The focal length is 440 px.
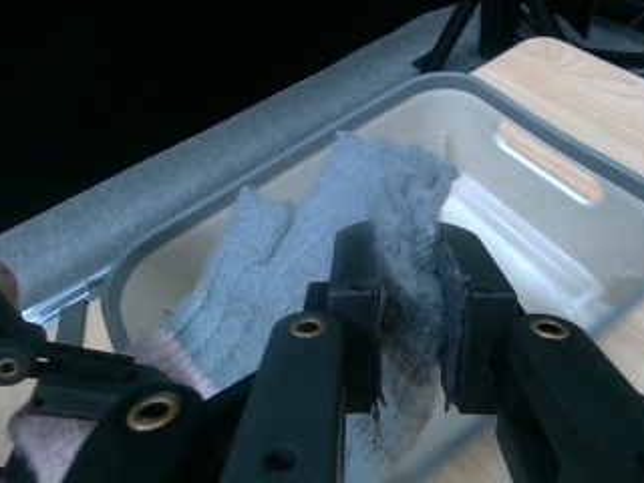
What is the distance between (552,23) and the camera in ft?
3.392

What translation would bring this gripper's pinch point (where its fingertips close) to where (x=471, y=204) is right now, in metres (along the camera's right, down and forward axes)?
(0.096, -0.037, 0.213)

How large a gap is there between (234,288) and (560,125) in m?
0.324

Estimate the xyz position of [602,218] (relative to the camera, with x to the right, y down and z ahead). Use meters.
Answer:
(0.161, -0.013, 0.237)

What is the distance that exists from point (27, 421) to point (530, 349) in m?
0.136

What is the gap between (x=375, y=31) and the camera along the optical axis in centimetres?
142.2

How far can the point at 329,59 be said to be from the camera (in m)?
1.395

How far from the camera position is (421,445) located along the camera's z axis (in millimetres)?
242

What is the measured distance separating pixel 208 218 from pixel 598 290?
9.80 inches

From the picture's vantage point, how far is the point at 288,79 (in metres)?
1.363

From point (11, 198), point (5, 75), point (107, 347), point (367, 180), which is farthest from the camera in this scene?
point (11, 198)

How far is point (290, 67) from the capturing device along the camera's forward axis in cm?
133.9

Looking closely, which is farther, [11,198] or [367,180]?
[11,198]

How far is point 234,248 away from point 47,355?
6.4 centimetres

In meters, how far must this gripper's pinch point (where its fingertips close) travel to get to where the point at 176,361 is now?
0.090

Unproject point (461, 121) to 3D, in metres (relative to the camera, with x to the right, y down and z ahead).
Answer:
(0.100, -0.085, 0.303)

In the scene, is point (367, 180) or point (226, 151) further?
point (226, 151)

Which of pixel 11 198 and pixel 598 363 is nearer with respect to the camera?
pixel 598 363

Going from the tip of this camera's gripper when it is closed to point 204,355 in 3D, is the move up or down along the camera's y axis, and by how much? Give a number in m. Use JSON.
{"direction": "down", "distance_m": 0.031}

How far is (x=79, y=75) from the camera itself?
1.056m

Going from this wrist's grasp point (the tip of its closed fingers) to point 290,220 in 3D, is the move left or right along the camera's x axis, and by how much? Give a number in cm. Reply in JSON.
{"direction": "left", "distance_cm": 2.9}

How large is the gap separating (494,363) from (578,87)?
39.4cm

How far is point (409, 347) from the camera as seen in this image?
8.6 centimetres

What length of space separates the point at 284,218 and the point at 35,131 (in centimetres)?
116.4

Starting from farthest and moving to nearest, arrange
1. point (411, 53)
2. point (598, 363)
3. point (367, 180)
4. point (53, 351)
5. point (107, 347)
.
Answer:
point (411, 53), point (107, 347), point (53, 351), point (367, 180), point (598, 363)

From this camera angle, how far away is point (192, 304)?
0.165m

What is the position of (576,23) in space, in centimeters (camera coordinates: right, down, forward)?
(66.2, -56.9, 107.7)
